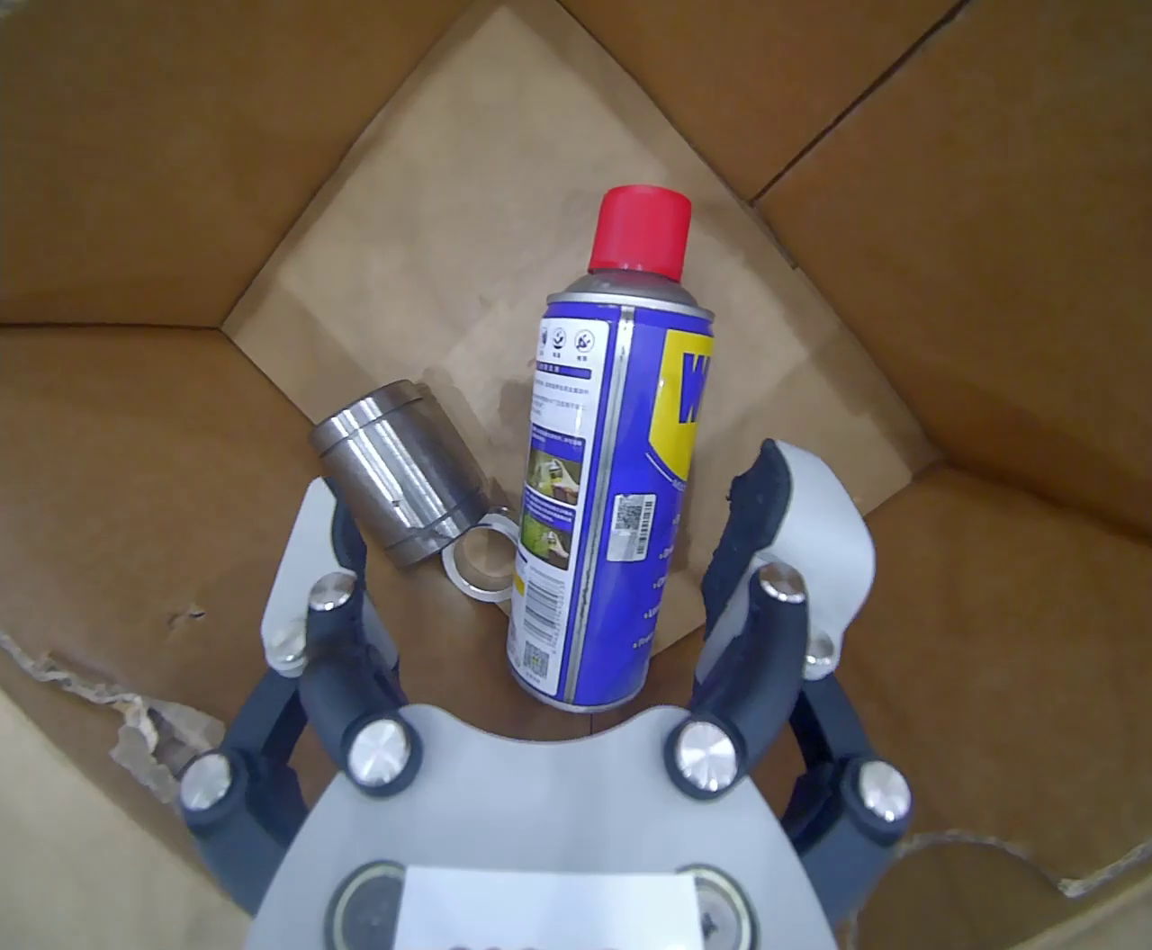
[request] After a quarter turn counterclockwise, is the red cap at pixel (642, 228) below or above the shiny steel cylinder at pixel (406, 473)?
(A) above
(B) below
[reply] A
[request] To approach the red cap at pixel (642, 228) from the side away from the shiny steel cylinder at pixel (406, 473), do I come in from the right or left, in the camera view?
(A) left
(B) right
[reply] B
